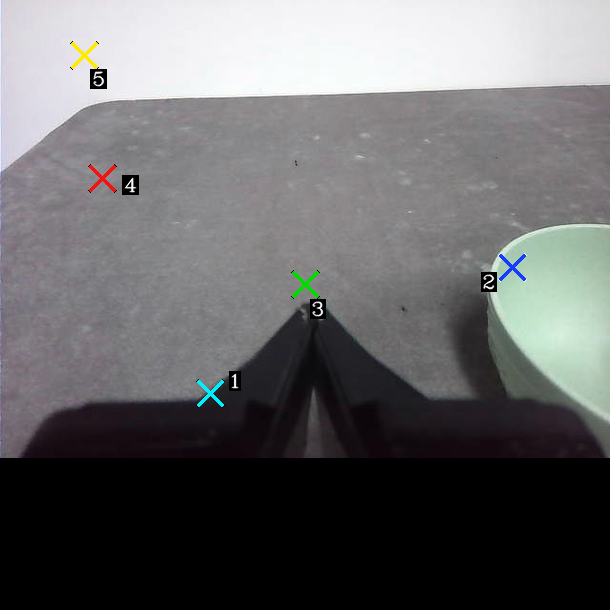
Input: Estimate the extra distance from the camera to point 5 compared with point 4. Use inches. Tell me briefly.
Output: The additional distance from the camera to point 5, beyond point 4, is 8 in.
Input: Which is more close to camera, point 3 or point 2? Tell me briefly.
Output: Of point 2 and point 3, the one nearer the lens is point 2.
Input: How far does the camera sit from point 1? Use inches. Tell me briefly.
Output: The z-distance from the camera to point 1 is 3 in.
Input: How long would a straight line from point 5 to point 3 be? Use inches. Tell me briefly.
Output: A straight line from point 5 to point 3 would be 24 in long.
